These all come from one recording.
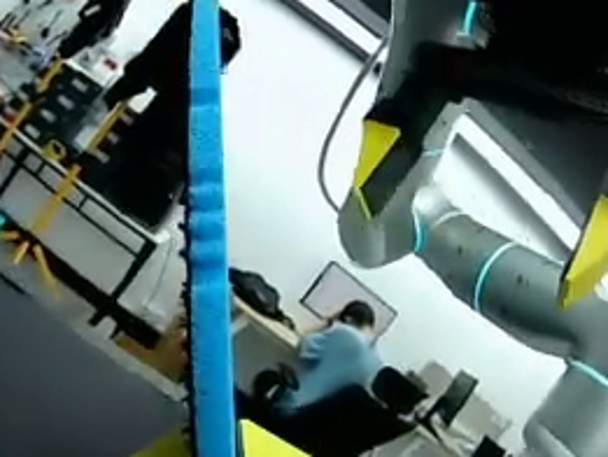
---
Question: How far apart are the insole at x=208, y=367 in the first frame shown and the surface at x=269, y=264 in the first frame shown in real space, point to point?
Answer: 3.2 m

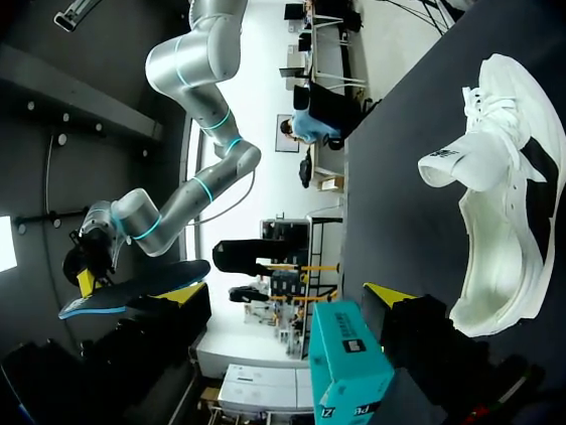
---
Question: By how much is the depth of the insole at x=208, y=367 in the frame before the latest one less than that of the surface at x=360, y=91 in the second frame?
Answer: 2.6 m

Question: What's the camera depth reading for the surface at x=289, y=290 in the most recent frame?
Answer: 2.9 m

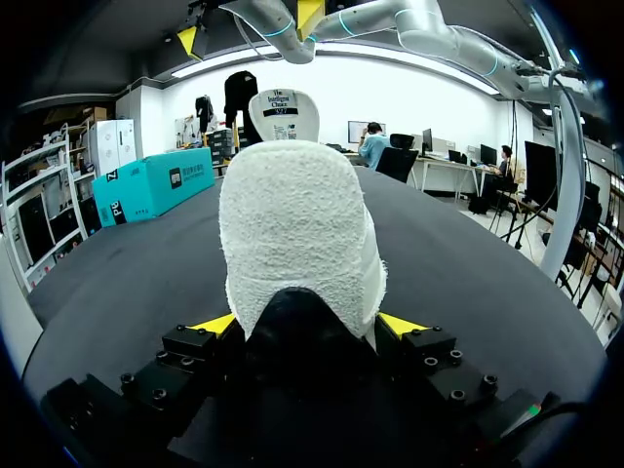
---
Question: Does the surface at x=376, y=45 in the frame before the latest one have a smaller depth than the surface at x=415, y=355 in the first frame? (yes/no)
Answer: Yes

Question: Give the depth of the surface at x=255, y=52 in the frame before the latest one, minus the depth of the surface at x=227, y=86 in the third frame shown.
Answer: 1.4 m

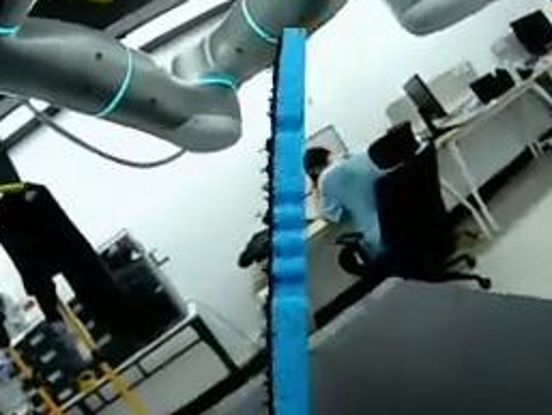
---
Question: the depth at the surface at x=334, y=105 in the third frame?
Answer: 2.7 m

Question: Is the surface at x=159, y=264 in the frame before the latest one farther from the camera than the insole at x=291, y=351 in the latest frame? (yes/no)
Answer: Yes

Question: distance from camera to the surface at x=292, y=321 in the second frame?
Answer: 3.1 m

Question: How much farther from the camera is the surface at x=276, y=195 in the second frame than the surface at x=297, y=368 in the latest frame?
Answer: 3.2 m

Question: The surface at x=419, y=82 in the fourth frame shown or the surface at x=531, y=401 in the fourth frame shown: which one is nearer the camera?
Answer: The surface at x=531, y=401 in the fourth frame shown

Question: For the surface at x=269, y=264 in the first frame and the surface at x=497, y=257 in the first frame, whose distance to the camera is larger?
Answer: The surface at x=269, y=264 in the first frame

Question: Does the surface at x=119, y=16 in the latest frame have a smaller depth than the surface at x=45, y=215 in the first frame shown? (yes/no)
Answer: No

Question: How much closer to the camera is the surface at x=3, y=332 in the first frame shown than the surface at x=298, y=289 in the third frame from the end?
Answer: 2.2 m

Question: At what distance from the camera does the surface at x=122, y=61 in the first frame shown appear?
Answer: 3.1 m

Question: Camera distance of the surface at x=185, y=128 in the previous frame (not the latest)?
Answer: 2.7 m

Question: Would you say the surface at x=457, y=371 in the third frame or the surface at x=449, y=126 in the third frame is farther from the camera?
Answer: The surface at x=449, y=126 in the third frame

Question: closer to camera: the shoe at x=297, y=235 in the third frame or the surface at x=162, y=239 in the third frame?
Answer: The shoe at x=297, y=235 in the third frame

